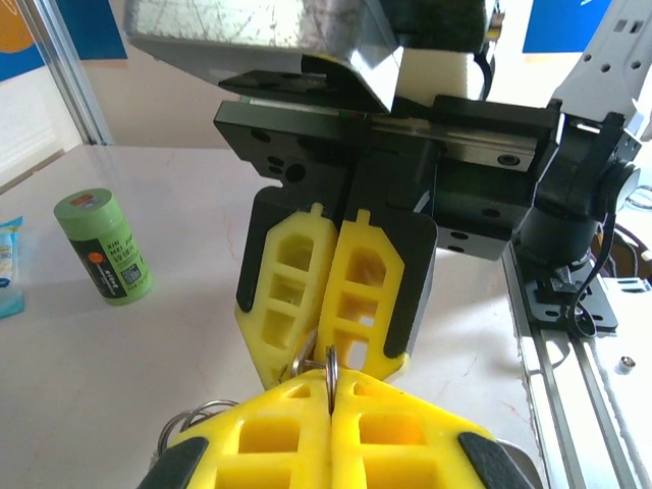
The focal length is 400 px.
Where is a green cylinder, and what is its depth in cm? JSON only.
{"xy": [92, 219], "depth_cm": 34.0}
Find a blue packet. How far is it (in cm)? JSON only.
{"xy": [12, 305], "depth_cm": 40.2}
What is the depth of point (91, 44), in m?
0.702
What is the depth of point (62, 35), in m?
0.692
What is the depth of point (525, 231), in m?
0.391
